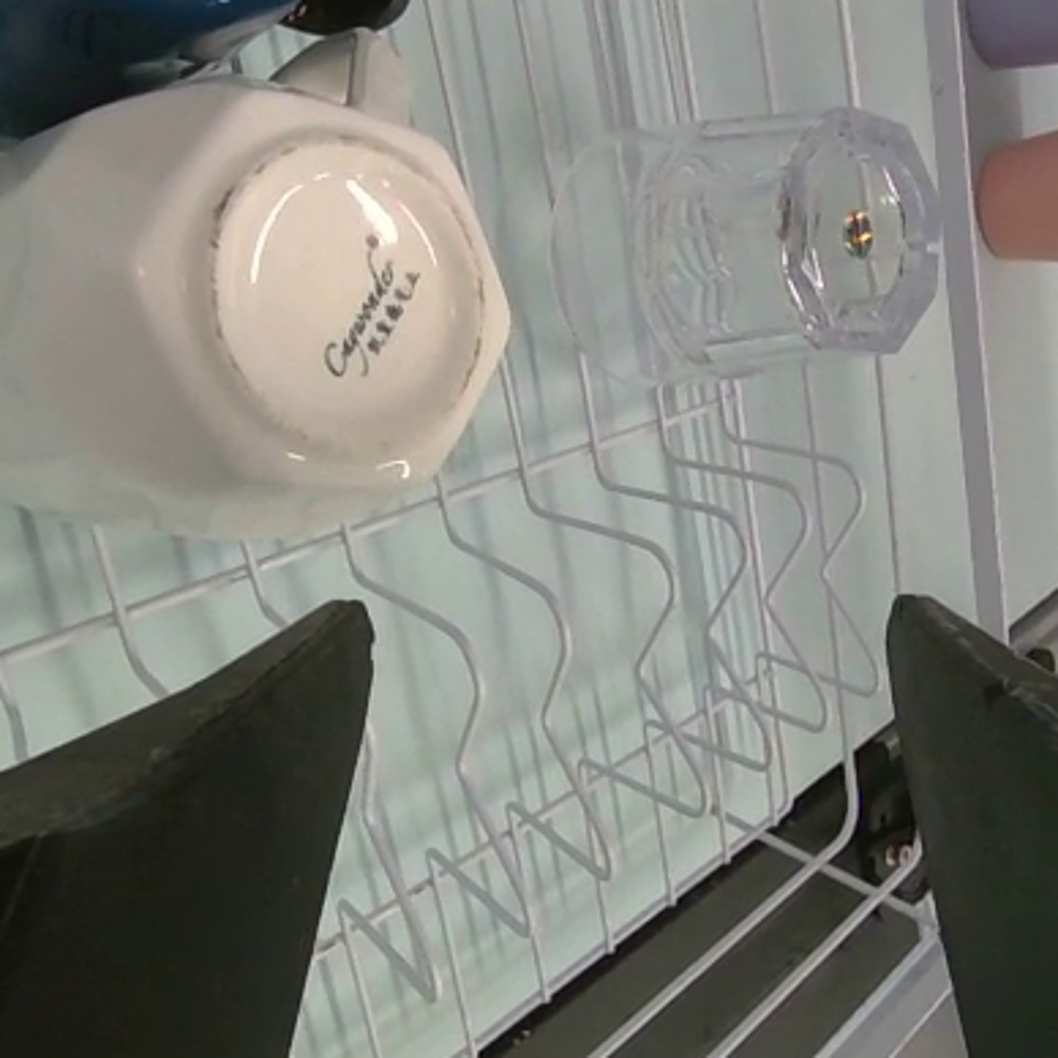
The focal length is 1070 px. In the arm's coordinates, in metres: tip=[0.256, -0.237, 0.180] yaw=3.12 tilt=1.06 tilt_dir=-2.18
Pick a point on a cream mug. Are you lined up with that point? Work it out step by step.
Cream mug: pixel (194, 323)
Spot straight below the gripper: (162, 536)
Error right in the picture ≈ -0.044 m (measured parallel to the ground, though from here the point appears right of the landing spot)
Error up in the picture ≈ 0.041 m
Picture right, in the arm's axes = (cos(yaw), sin(yaw)) = (cos(3.12), sin(3.12)) = (-1.000, 0.022)
Picture up, in the arm's axes = (-sin(yaw), cos(yaw)) = (-0.022, -1.000)
Move = error right · picture right + error up · picture up = -0.044 · (-1.000, 0.022) + 0.041 · (-0.022, -1.000) = (0.043, -0.042) m
Target = tip + move = (0.256, -0.237) + (0.043, -0.042) = (0.299, -0.279) m
Length of the move = √(0.043² + (-0.042)²) = 0.060 m
Lined up (within 0.02 m)? 0.060 ≥ 0.02, so no
